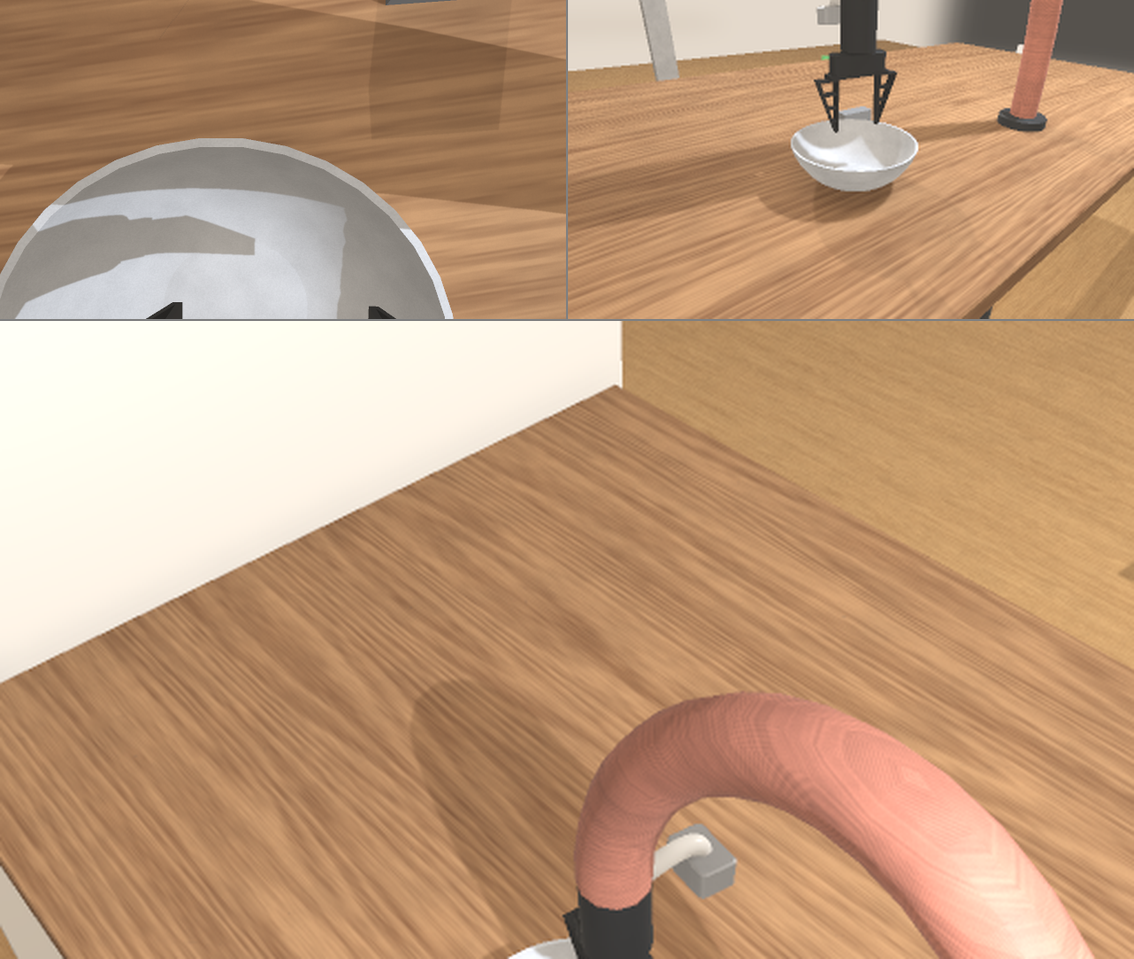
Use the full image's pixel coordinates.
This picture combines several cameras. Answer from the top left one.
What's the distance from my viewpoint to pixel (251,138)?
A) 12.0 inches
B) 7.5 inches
B) 7.5 inches
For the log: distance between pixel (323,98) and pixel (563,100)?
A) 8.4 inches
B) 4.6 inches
B) 4.6 inches
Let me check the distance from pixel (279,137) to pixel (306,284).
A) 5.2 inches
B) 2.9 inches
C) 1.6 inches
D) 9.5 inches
B) 2.9 inches
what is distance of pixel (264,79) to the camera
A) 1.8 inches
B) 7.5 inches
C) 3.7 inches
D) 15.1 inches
B) 7.5 inches
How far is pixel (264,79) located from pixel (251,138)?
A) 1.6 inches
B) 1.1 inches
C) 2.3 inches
B) 1.1 inches
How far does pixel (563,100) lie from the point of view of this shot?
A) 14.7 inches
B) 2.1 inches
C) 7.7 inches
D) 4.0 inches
C) 7.7 inches
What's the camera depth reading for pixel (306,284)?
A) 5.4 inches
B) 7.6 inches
B) 7.6 inches
